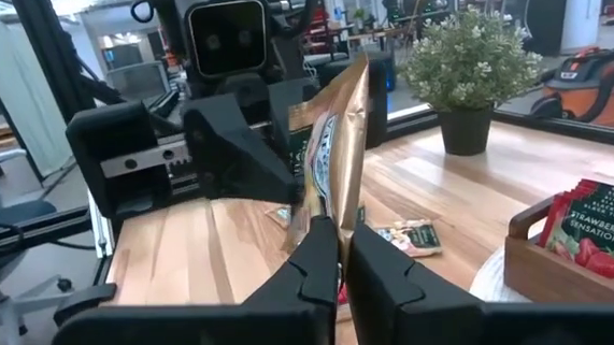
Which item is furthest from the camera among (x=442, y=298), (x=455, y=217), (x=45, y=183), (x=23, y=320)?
(x=45, y=183)

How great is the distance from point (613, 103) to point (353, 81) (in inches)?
115.22

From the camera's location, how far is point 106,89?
51.1cm

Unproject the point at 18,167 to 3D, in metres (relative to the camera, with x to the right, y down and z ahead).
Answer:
(-2.995, -0.057, 3.575)

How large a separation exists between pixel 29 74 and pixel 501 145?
15.198 ft

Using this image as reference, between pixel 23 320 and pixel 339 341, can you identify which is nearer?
pixel 339 341

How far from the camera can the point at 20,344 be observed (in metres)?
1.468

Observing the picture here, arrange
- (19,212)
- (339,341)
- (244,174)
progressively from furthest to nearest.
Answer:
1. (19,212)
2. (339,341)
3. (244,174)

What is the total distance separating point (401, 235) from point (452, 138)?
25.0cm

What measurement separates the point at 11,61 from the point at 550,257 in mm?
4666

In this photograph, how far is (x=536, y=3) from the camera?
3917 mm

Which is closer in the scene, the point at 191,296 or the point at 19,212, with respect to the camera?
the point at 191,296

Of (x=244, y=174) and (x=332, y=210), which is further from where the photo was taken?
(x=244, y=174)

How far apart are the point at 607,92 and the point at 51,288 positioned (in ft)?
11.400

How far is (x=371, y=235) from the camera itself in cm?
9.1

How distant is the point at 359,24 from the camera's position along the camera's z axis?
457.2cm

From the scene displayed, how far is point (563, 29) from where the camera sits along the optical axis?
3.803 m

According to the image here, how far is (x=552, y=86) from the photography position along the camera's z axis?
2.390 metres

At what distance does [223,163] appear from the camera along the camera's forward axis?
186 millimetres

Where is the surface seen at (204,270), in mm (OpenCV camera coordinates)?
(-118, 113, 404)

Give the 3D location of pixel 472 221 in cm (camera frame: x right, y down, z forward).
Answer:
(18.9, 5.6, 39.8)

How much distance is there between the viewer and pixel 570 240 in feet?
0.871

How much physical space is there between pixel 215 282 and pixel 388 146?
418 mm
